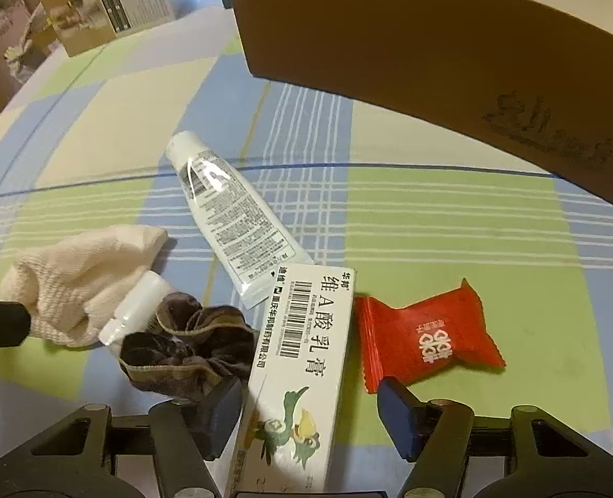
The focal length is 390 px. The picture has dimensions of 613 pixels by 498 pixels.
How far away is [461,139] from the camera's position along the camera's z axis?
26.3 centimetres

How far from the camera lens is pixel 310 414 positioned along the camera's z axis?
0.483 feet

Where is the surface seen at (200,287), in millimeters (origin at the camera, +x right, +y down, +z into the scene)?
(-61, 22, 220)

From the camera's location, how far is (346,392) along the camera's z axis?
17.6cm

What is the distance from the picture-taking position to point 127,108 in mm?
346

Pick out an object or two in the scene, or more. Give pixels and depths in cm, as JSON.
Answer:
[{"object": "ointment carton", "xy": [304, 348], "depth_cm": 16.4}]

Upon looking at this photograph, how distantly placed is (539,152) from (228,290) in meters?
0.225

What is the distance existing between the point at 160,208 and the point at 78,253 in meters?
0.084

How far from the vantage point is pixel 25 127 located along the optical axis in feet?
1.246

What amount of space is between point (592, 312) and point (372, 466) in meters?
0.151

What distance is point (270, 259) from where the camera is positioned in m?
0.218

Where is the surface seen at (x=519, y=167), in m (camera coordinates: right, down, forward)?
(0.148, -0.060, 0.244)

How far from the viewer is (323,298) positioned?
177 mm

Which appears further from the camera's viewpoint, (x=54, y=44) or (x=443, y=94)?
(x=54, y=44)

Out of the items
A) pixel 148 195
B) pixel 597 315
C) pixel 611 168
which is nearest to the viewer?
pixel 597 315

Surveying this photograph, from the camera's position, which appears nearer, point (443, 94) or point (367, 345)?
point (367, 345)

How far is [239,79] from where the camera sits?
340 millimetres

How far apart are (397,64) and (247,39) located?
0.133m
